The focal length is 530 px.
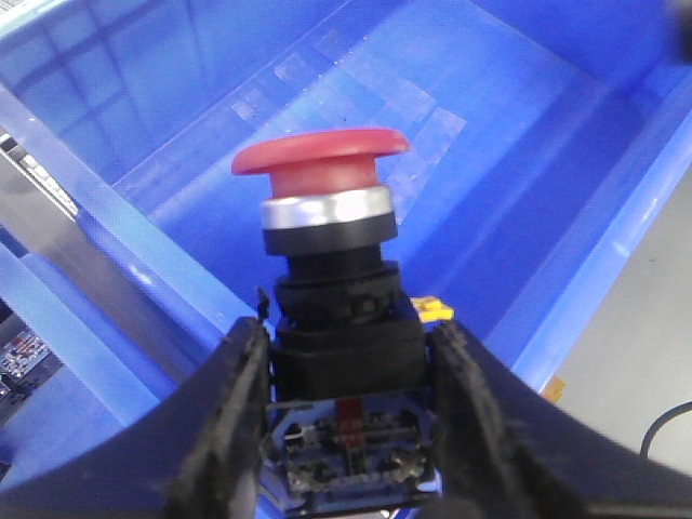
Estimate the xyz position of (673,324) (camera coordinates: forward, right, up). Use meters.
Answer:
(1.198, 0.731, -0.201)

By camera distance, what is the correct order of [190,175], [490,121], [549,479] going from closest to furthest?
1. [549,479]
2. [190,175]
3. [490,121]

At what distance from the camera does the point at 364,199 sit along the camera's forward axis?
0.108 metres

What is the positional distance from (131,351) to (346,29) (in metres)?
0.384

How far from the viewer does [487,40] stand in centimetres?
52.0

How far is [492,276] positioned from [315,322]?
0.327 meters

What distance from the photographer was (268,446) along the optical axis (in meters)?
0.108

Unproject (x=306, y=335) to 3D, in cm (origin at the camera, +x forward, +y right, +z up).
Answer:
(10.6, -0.8, -2.0)

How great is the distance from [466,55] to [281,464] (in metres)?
0.475

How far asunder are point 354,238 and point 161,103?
0.342 m

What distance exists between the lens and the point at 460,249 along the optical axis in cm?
42.2

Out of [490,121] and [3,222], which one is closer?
[3,222]

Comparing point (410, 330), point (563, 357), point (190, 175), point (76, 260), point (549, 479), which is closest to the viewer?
point (549, 479)

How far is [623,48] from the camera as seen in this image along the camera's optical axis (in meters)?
0.468

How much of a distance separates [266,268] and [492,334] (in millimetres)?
172

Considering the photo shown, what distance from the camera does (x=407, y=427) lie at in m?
0.109

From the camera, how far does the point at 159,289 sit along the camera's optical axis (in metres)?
0.236

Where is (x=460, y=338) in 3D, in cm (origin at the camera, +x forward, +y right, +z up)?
(10.6, 2.3, -2.1)

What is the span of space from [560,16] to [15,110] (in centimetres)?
44.4

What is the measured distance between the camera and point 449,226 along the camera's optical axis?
16.96 inches

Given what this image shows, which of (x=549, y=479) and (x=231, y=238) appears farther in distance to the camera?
(x=231, y=238)

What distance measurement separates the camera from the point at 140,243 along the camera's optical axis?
0.233 metres

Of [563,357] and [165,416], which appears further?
[563,357]
